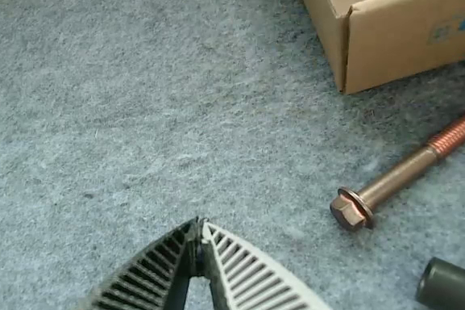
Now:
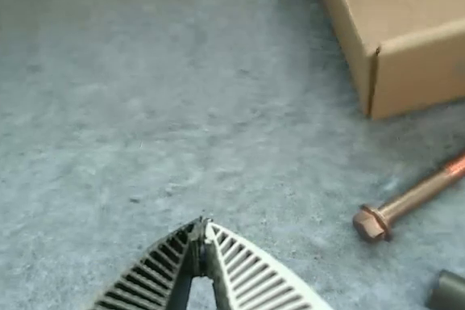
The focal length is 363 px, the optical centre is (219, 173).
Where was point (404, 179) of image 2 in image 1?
[386, 158]
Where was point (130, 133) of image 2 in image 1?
[84, 121]
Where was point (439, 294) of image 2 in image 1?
[432, 286]
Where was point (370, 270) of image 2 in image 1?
[350, 259]
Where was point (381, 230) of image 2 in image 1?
[362, 217]
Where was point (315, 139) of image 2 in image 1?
[287, 118]
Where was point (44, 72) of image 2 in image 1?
out of view
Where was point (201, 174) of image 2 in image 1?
[162, 163]
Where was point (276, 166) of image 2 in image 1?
[245, 150]
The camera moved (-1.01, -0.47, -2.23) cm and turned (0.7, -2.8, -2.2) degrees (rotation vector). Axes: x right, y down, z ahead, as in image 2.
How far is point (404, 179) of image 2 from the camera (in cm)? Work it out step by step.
In image 1: (386, 158)
Lens distortion: small
Corrected for the turn = (386, 158) rotated by (-0.7, 2.8, 2.2) degrees = (408, 169)
Parallax in y = 169 − 179 = -10 px
Pixels from centre = 169 − 173 = -4 px
Depth = (focal length × move down − pixels from centre × move ahead) ÷ parallax = (363 × (-0.47) − (-4) × (-2.23)) ÷ (-10) = (-170.61 − 8.92) ÷ (-10) = -179.53 ÷ (-10) = 18.0 cm
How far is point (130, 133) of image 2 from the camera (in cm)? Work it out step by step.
In image 1: (84, 121)
Lens distortion: small
Corrected for the turn = (84, 121) rotated by (-0.7, 2.8, 2.2) degrees = (106, 122)
Parallax in x = 106 − 130 = -24 px
Pixels from centre = 106 − 219 = -113 px
Depth = (focal length × move right − pixels from centre × move ahead) ÷ parallax = (363 × (-1.01) − (-113) × (-2.23)) ÷ (-24) = (-366.63 − 251.99) ÷ (-24) = -618.62 ÷ (-24) = 25.8 cm
